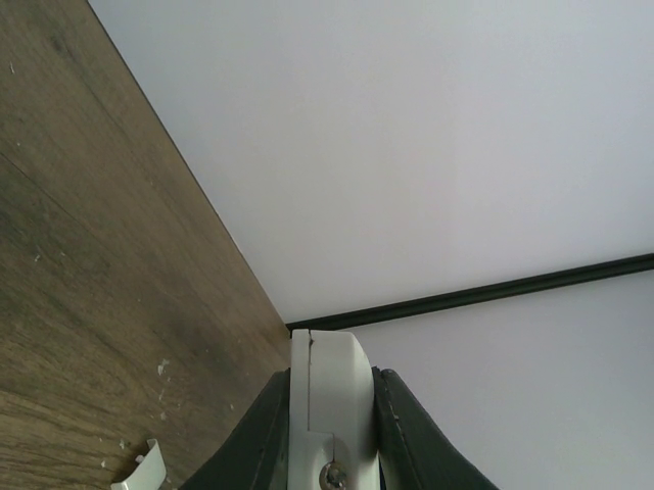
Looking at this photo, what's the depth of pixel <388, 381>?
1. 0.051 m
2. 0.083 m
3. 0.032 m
2
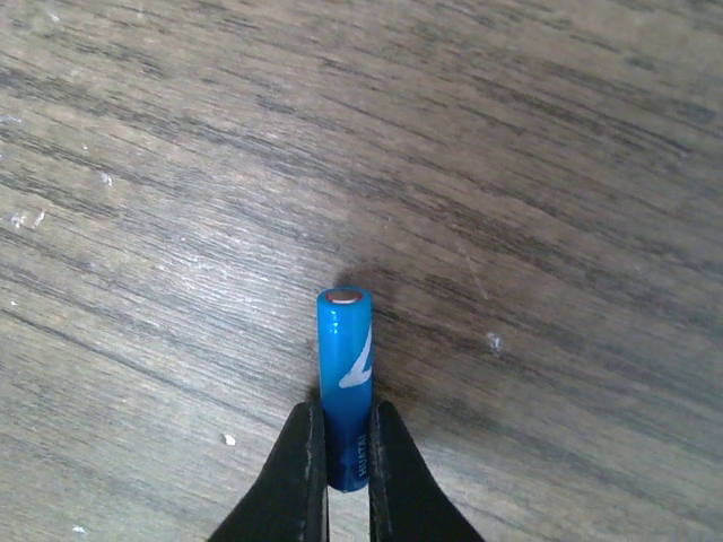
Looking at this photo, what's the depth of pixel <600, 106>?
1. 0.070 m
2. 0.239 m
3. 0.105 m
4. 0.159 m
1
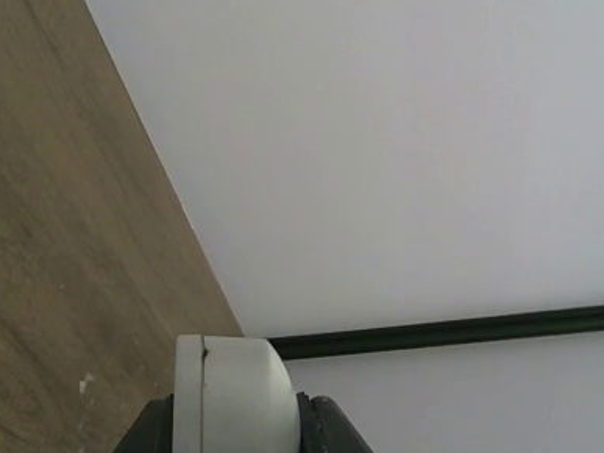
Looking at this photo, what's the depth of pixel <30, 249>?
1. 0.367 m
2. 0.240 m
1
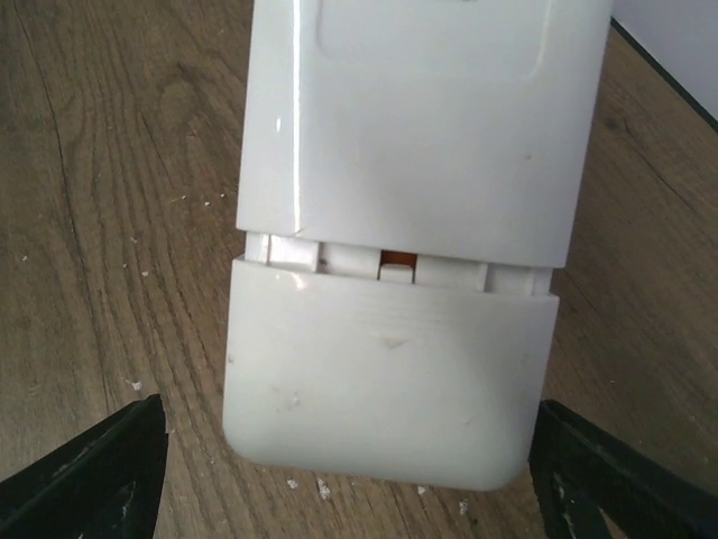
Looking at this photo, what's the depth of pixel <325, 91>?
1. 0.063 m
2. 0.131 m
1
